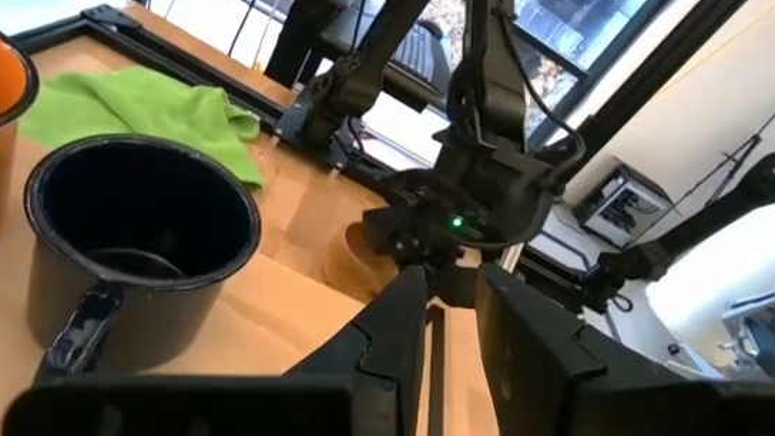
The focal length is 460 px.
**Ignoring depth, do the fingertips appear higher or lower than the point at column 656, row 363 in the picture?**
higher

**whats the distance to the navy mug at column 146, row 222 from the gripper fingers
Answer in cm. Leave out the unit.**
23.9

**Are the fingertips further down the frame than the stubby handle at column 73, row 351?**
no

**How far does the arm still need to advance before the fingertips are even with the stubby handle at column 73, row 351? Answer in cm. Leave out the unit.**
5.7

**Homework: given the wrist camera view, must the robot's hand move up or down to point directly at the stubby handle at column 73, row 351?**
down

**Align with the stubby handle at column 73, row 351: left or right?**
left

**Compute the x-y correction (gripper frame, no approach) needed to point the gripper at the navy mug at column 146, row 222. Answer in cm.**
16.6 to the left; 5.0 down

